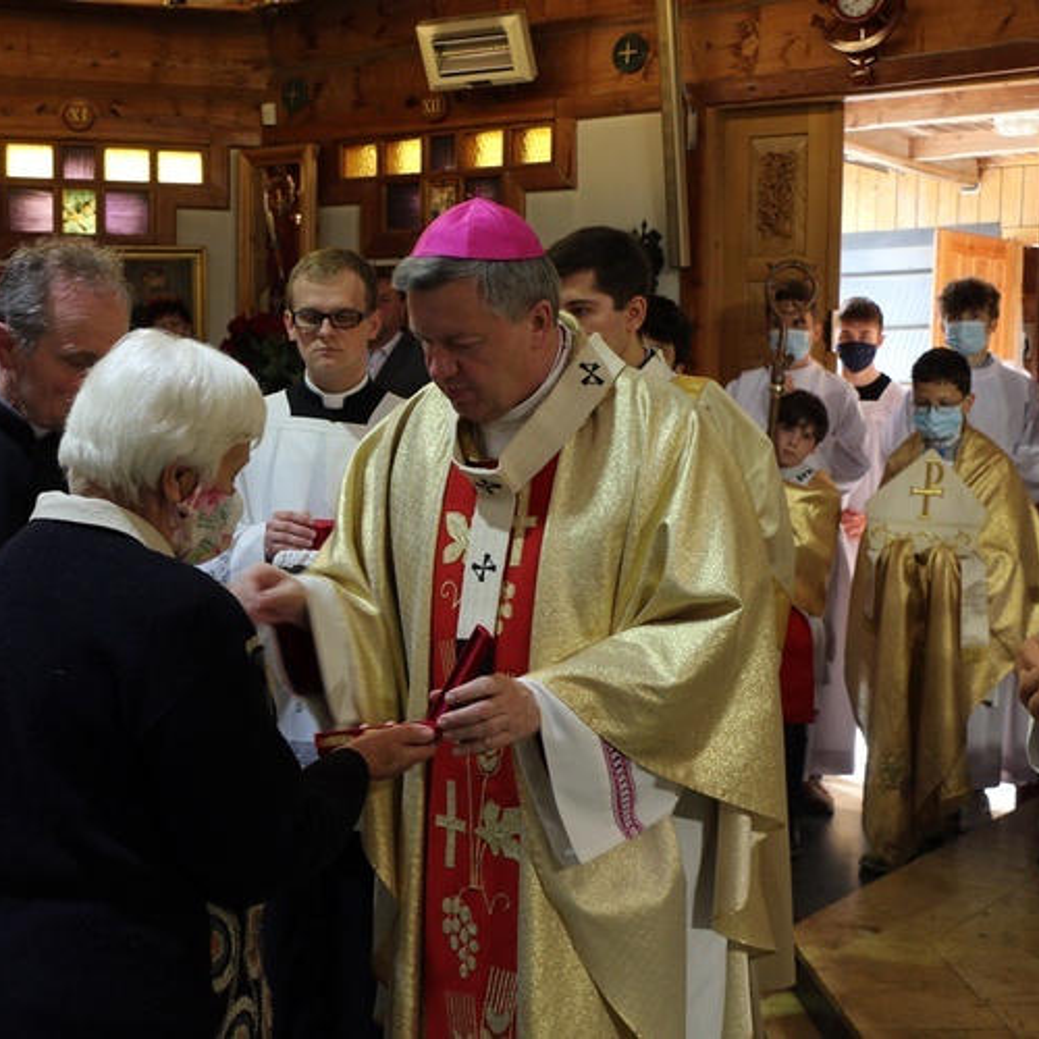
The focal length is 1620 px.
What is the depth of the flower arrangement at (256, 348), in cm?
535.5
